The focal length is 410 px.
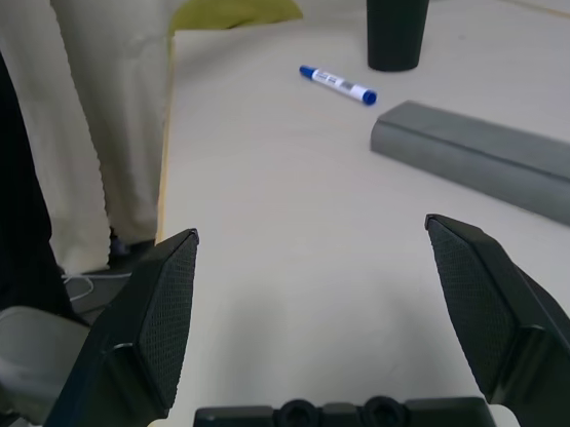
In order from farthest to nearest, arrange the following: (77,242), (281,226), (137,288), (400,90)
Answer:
1. (77,242)
2. (400,90)
3. (281,226)
4. (137,288)

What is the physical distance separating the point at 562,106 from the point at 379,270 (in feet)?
0.944

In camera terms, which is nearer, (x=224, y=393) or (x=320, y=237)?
(x=224, y=393)

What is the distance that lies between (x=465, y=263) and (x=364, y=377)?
10.0 centimetres

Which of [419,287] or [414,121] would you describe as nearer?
[419,287]

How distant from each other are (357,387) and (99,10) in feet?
3.827

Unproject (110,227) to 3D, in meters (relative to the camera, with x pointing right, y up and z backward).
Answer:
(-0.604, -0.049, -1.395)

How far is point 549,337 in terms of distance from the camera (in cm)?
7.5

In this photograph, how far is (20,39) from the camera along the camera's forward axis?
3.165ft

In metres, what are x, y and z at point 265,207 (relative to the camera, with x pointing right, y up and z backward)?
(-0.014, 0.004, -0.290)

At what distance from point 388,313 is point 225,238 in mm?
114

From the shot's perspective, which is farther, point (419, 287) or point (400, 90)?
point (400, 90)

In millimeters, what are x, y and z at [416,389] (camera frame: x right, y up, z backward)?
(57, -76, -174)

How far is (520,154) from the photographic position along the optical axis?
0.268 meters

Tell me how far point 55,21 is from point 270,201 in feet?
3.340

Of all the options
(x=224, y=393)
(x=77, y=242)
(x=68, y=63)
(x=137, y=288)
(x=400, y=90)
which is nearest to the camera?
(x=137, y=288)

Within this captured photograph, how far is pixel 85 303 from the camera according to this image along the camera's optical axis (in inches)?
48.37

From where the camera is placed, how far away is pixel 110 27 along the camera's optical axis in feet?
3.489

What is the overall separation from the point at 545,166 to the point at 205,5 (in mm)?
992

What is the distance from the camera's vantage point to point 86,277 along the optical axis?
1315 millimetres

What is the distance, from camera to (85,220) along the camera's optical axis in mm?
1256

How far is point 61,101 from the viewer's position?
1064 millimetres

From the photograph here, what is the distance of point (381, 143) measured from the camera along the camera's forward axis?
1.084 ft
